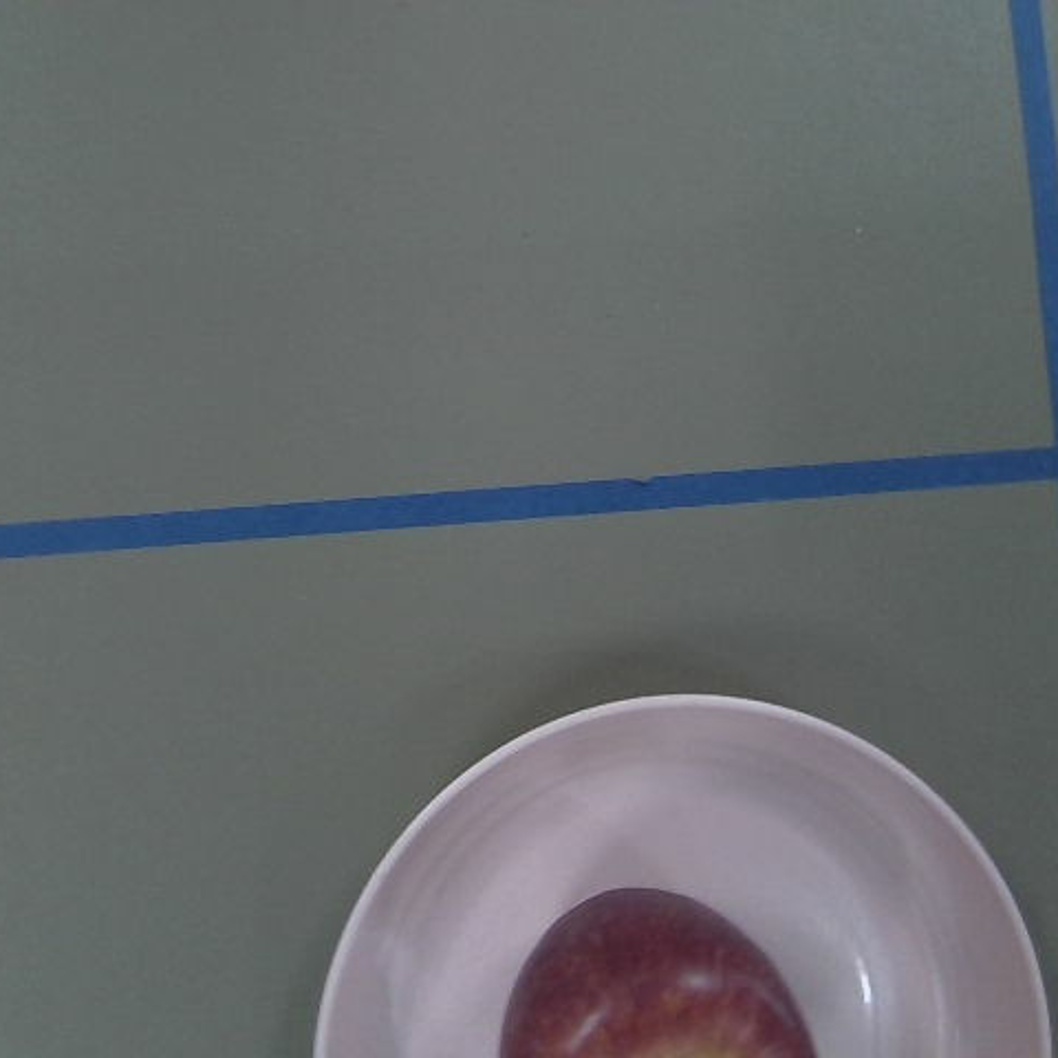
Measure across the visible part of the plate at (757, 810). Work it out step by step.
Actual span ≈ 17.3 cm
Edge pixels: (373, 877), (999, 877)
Span in pixels = 999 - 373 = 626 px
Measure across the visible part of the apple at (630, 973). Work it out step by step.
Actual span ≈ 6.5 cm
Edge pixels: (521, 973), (776, 973)
Span in pixels = 776 - 521 = 255 px
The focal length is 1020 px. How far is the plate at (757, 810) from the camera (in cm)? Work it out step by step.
Distance = focal length × actual span / span in pixels = 1020 × 17.3 / 626 = 28.2 cm
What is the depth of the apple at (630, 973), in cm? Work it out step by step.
Distance = focal length × actual span / span in pixels = 1020 × 6.5 / 255 = 26.0 cm
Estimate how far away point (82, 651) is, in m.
0.31
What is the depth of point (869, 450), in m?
0.31
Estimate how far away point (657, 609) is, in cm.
31.0
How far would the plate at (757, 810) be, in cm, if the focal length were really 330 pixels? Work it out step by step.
Distance = focal length × actual span / span in pixels = 330 × 17.3 / 626 = 9.1 cm
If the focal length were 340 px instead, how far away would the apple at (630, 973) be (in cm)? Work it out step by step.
Distance = focal length × actual span / span in pixels = 340 × 6.5 / 255 = 8.7 cm
